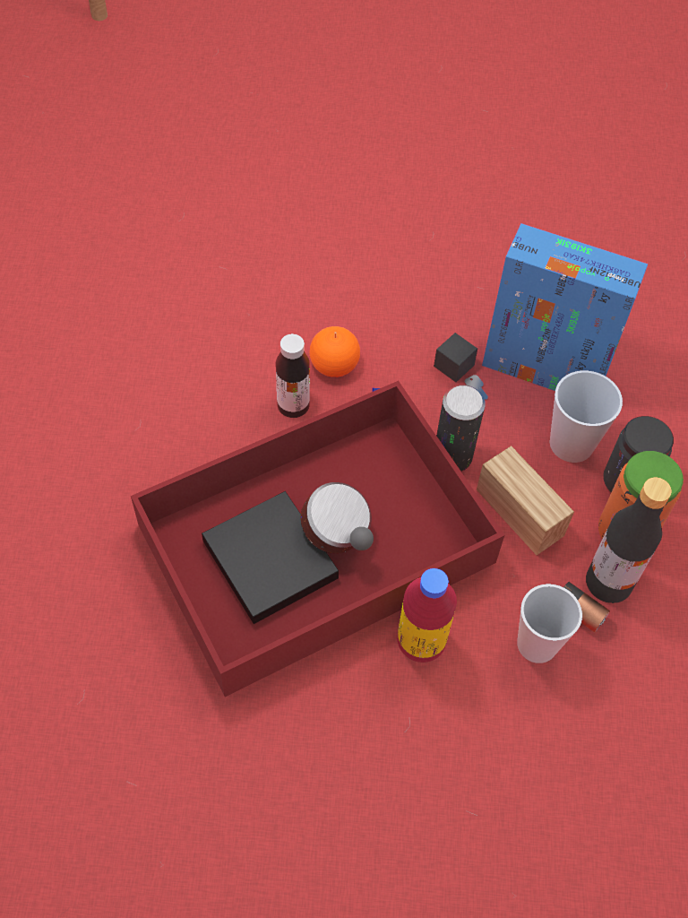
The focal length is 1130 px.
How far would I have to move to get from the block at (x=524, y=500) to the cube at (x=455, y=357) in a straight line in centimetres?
My estimate is 25 centimeters.
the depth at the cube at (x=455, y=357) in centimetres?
I'd say 156 centimeters.
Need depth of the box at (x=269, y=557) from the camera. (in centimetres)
About 140 centimeters.
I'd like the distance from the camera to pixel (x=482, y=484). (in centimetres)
147 centimeters, roughly.
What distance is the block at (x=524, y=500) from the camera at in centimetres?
Close to 141 centimeters.
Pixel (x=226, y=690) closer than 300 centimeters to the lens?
yes
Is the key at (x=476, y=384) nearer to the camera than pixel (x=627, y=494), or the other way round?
Closer: pixel (x=627, y=494)
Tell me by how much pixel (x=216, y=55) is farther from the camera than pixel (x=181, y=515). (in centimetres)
About 48 centimeters further away.
